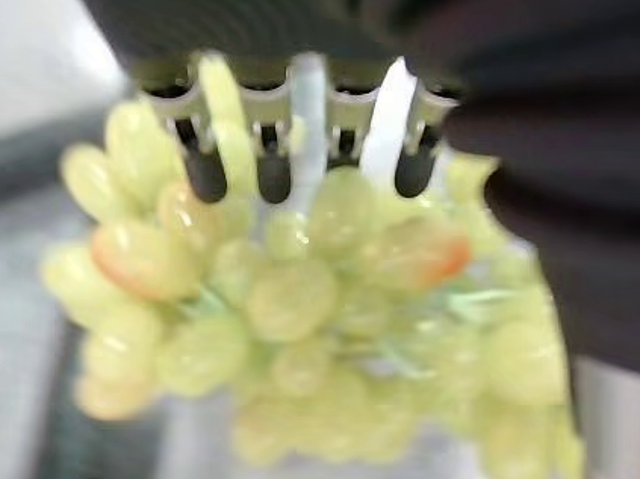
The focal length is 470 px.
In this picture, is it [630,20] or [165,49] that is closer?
[630,20]

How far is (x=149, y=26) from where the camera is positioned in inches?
2.97

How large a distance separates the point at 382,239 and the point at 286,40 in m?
0.069

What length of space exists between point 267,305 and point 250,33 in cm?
8.0

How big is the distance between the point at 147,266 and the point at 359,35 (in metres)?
0.089

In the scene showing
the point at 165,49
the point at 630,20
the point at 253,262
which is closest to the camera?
the point at 630,20

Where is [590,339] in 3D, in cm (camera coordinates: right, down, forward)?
(3.7, 1.4, 6.6)

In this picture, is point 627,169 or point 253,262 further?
point 253,262

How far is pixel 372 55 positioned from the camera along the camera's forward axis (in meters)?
0.083

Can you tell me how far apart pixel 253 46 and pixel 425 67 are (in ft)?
0.096

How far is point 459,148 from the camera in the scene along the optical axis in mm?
66

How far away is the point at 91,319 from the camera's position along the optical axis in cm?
14.9

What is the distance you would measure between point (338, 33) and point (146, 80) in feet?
0.136

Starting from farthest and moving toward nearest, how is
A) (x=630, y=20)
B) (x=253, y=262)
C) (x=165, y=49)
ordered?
(x=253, y=262), (x=165, y=49), (x=630, y=20)

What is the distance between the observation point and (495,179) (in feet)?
0.219

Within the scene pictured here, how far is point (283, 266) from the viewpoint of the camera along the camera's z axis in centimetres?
14.0

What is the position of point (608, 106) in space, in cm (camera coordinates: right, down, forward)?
(2.9, -1.3, 5.1)

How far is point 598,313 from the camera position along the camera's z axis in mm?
63

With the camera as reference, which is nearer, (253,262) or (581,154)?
(581,154)

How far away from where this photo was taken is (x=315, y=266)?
140 mm

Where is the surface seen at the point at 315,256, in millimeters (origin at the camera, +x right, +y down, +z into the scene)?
(-1, 5, 140)

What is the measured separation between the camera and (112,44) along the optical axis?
82 mm

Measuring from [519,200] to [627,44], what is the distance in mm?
19
